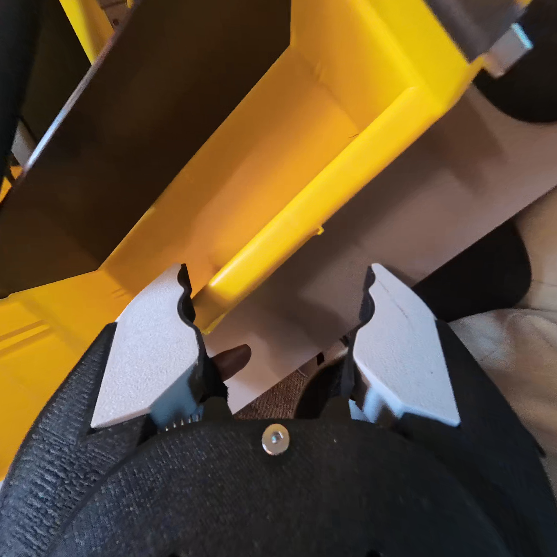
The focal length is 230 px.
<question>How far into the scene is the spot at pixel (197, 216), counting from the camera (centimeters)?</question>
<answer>The distance from the camera to the spot at pixel (197, 216) is 15.3 centimetres.</answer>
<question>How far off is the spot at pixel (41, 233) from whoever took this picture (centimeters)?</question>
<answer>The picture puts the spot at pixel (41, 233) at a depth of 10.7 centimetres.</answer>
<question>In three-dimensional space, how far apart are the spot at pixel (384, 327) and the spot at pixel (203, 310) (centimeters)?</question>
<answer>The segment joining the spot at pixel (384, 327) and the spot at pixel (203, 310) has a length of 8.0 centimetres.</answer>
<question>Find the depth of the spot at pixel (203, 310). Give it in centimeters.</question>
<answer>The estimated depth of the spot at pixel (203, 310) from the camera is 11.4 centimetres.</answer>
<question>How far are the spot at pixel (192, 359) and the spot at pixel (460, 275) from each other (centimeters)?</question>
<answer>The distance separating the spot at pixel (192, 359) and the spot at pixel (460, 275) is roughly 19.9 centimetres.</answer>
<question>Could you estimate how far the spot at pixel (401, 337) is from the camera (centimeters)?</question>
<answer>Relative to the camera, the spot at pixel (401, 337) sits at a depth of 7.8 centimetres.</answer>
